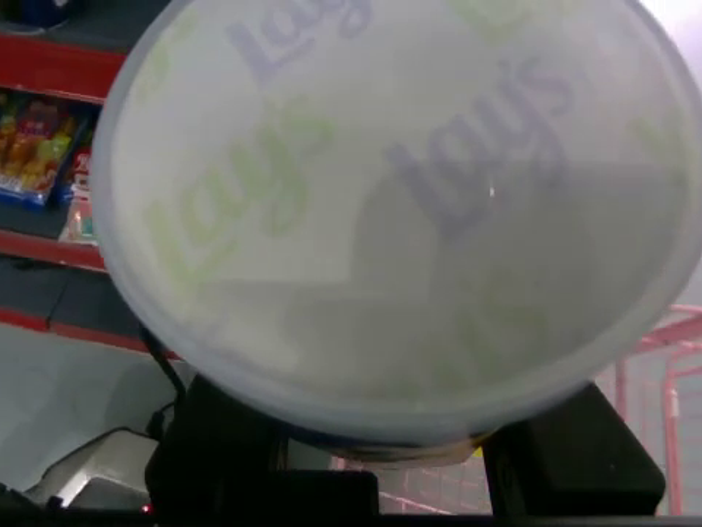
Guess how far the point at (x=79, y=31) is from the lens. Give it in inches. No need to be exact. 13
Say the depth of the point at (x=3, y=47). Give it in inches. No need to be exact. 13
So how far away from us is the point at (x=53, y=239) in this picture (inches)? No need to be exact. 28
